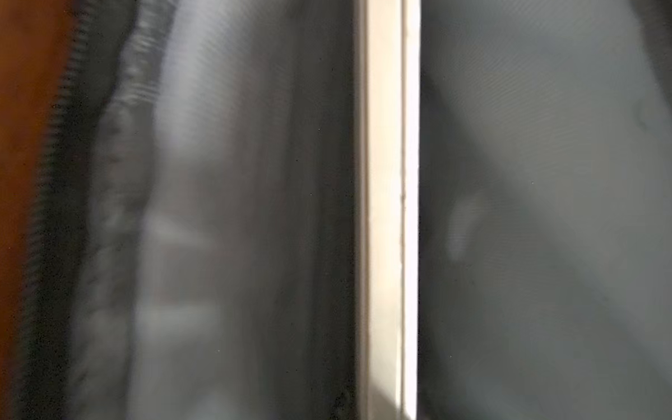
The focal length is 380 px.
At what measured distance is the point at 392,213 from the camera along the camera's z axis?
6.6 centimetres

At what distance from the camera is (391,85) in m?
0.061

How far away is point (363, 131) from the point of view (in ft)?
0.207

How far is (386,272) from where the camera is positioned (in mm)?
69

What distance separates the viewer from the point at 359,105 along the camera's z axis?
0.206 feet

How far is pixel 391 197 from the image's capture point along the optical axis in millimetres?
66

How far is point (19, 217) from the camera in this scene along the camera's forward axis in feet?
0.289
